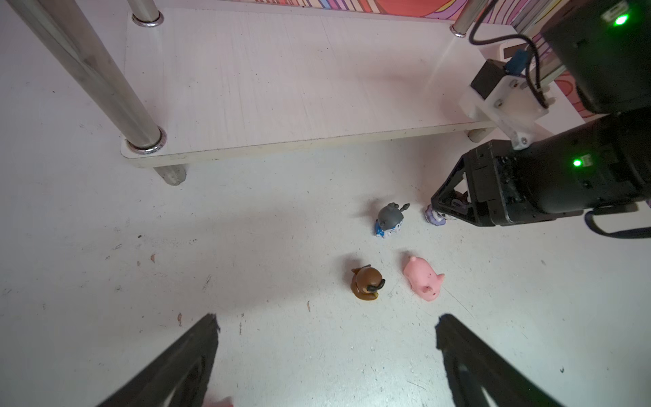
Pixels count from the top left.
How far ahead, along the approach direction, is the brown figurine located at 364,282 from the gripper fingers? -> Roughly 104 mm
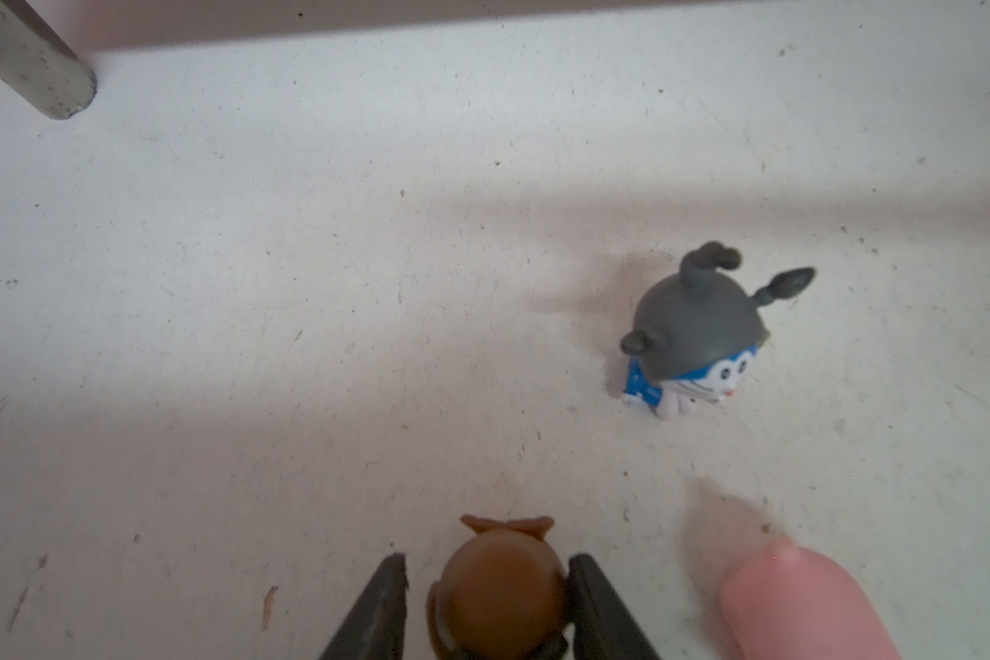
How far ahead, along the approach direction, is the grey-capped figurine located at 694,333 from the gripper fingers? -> Roughly 25 mm
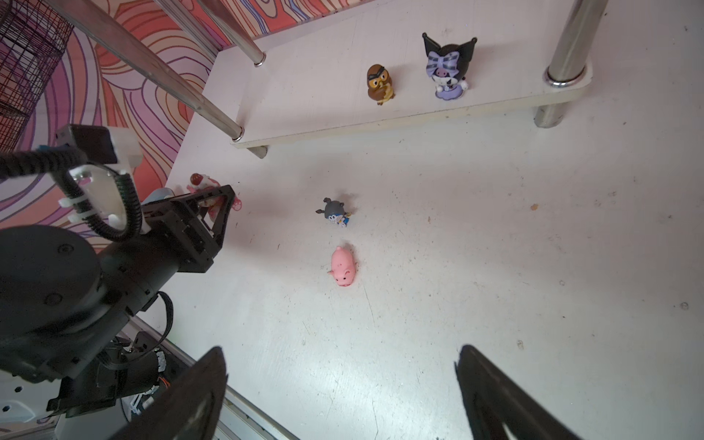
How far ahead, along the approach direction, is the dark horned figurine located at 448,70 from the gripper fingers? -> Roughly 221 mm
